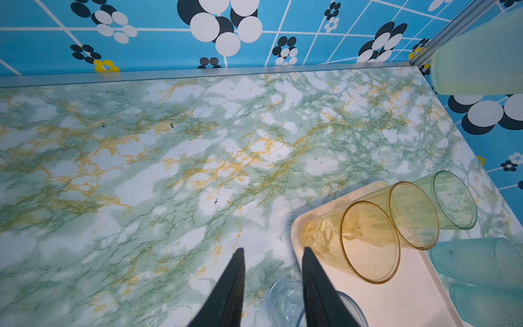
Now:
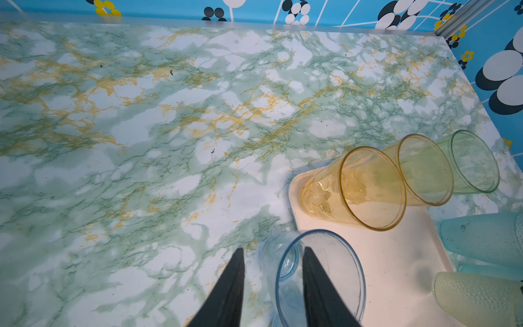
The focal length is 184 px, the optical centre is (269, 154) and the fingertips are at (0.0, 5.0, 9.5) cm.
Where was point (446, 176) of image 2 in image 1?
[432, 217]
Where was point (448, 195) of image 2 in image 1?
[435, 237]
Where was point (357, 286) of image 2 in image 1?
out of view
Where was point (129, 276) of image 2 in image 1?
out of view
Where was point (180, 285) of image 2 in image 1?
out of view
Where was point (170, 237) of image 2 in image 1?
[179, 296]
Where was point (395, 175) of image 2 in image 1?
[388, 224]
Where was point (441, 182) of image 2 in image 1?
[428, 224]
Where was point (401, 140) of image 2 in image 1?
[391, 187]
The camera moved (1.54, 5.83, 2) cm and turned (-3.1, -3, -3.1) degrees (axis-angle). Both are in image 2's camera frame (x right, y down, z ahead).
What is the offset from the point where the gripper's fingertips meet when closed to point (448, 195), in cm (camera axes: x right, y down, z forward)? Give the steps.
Match in image 1: (435, 237)
Lens distortion: small
Without the rotation = (435, 237) rotated by (3.1, 3, 3.1) degrees = (444, 238)
Shift in y = 238 − 195 = 43 px
Pixels from centre = 238 − 154 = 84 px
Depth = (focal length × move down − pixels from centre × move ahead) ÷ shift = (184 × 5.83 − 84 × 2) ÷ 43 = (1072.72 − 168) ÷ 43 = 904.72 ÷ 43 = 21.0 cm
Right of the camera ≈ 20.4 cm
Down from the camera ≈ 4.5 cm
From the fingertips = (right, down, depth) − fingertips = (20.4, 4.5, 21.0) − (0.0, 5.0, 9.5) = (20.4, -0.5, 11.5) cm
Would the fingertips close on that exact spot? no
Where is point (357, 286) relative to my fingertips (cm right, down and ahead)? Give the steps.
Match in image 1: out of view, so can't triangulate
Estimated depth ≈ 17.4 cm
Right of the camera ≈ 8.3 cm
Down from the camera ≈ 11.8 cm
From the fingertips = (right, down, depth) − fingertips = (8.3, 11.8, 17.4) − (0.0, 5.0, 9.5) = (8.3, 6.8, 7.9) cm
Would the fingertips close on that exact spot? no
